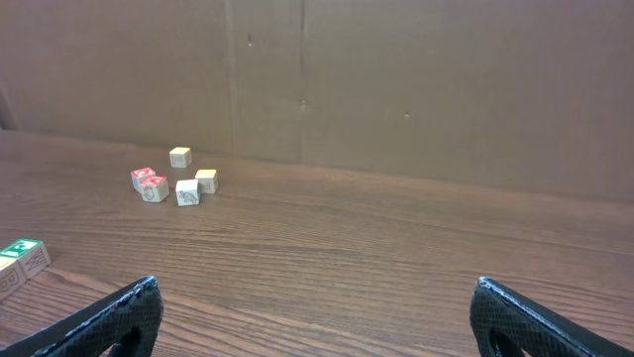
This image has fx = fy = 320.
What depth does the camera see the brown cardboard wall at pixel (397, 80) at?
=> 553 mm
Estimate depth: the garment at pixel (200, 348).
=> no garment in view
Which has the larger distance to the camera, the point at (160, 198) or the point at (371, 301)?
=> the point at (160, 198)
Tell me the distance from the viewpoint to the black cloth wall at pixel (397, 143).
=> not in the image
